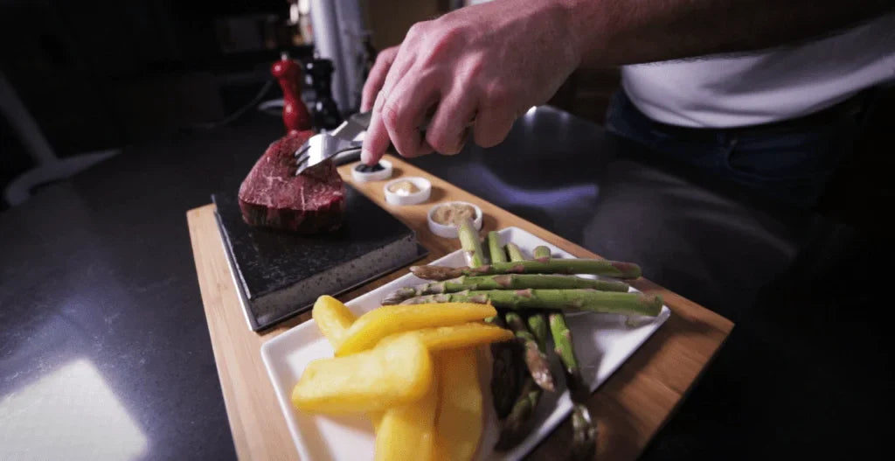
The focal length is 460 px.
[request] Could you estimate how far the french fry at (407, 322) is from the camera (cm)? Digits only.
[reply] 26.1
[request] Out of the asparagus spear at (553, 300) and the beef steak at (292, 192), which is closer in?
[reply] asparagus spear
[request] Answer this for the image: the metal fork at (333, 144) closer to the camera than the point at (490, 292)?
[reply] nope
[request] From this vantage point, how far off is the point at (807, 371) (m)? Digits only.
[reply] 0.298
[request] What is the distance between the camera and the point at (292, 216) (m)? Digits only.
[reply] 0.372
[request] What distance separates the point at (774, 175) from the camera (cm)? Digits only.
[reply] 52.9
